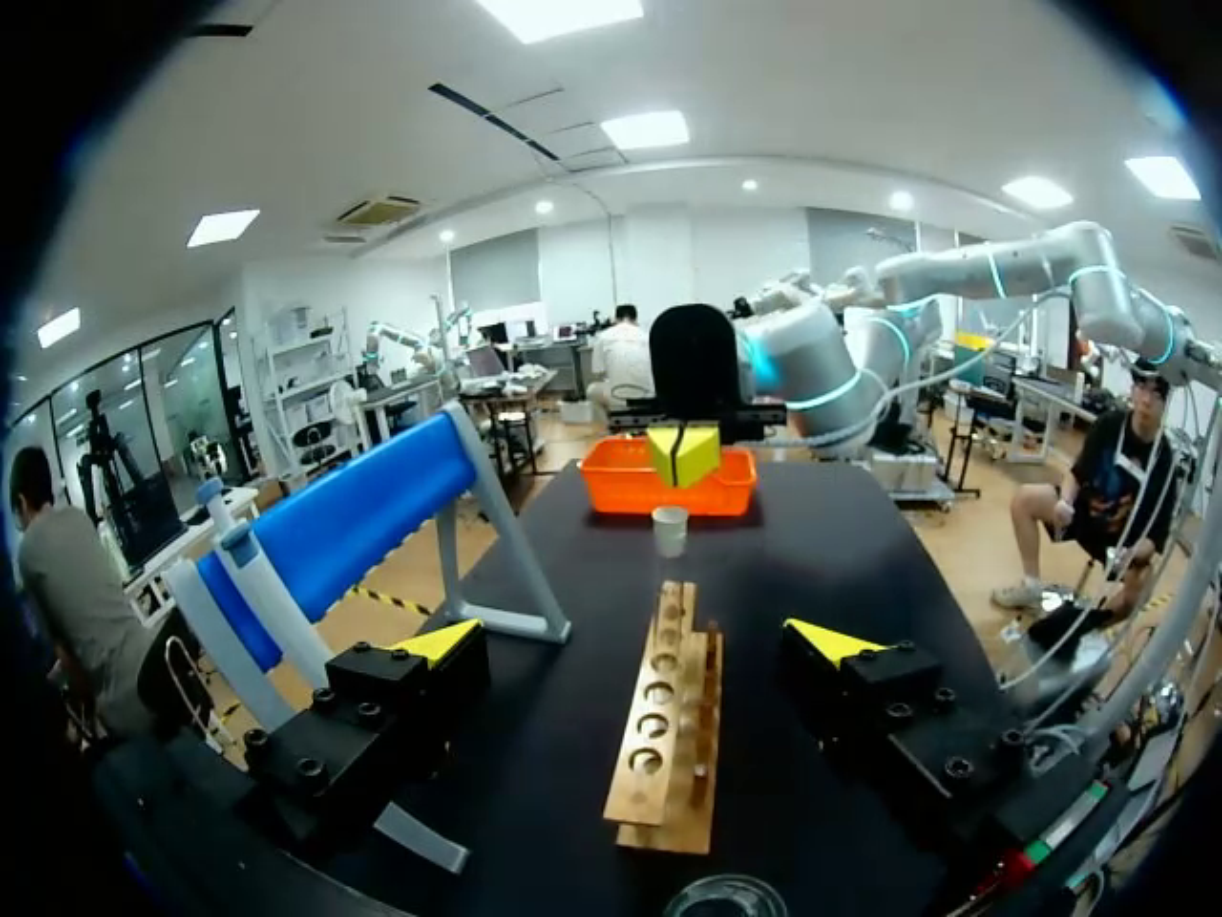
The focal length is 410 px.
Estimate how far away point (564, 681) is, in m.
0.379
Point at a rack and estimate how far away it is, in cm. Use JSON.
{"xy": [657, 736], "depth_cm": 24.1}
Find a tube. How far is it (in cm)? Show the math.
Location: (669, 532)
Endpoints: (670, 507), (670, 556)
Size in the image = 556 - 507 = 49 px
Actual size: about 7.2 cm
Depth = focal length * actual size / size in the image = 410 * 7.2 / 49 = 60.2 cm
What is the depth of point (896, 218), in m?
3.824
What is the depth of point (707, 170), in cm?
309.5
